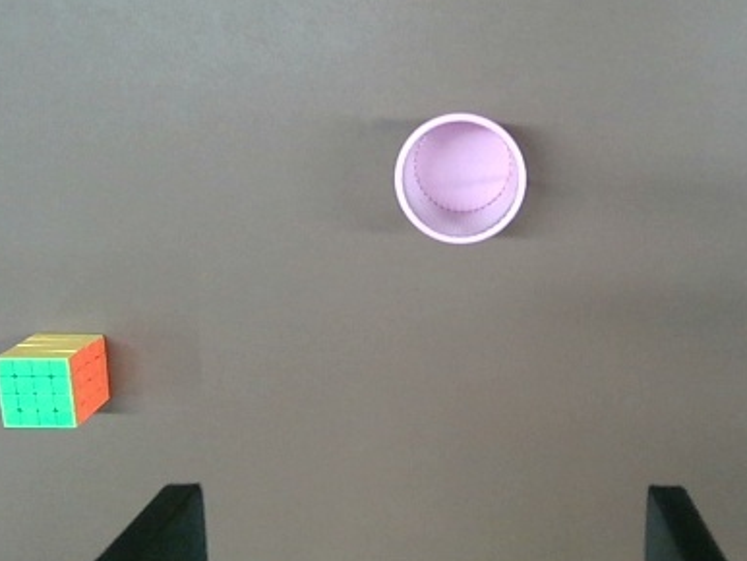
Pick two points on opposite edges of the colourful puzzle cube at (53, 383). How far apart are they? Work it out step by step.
Physical span ≈ 8.0 cm
Edge pixels: (53, 333), (53, 426)
Apparent span = 426 - 333 = 93 px
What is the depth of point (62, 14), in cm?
58.5
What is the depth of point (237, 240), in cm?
62.4
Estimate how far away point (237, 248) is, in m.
0.63
